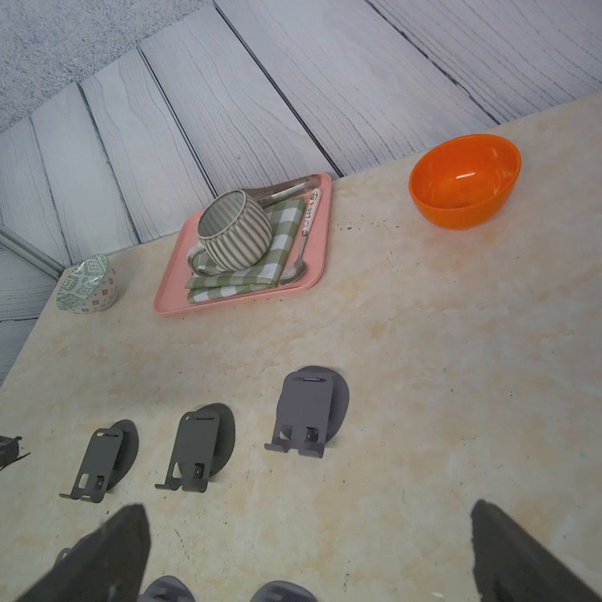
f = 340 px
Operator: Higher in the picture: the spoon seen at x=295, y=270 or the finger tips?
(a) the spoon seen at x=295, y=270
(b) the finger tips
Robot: (a)
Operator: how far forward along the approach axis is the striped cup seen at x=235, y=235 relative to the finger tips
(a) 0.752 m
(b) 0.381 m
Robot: (b)
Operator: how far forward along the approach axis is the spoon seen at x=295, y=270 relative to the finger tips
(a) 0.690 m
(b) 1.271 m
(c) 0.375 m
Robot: (c)
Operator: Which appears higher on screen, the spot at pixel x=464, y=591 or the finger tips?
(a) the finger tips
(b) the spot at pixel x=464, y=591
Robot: (a)
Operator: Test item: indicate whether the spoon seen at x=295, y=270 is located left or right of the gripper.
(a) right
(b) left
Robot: (b)
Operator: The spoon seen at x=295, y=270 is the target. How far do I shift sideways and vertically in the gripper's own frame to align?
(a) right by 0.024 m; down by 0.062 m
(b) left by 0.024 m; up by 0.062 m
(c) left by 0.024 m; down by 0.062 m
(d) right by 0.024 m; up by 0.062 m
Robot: (c)
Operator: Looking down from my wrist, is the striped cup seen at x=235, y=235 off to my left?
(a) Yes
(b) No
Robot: (a)
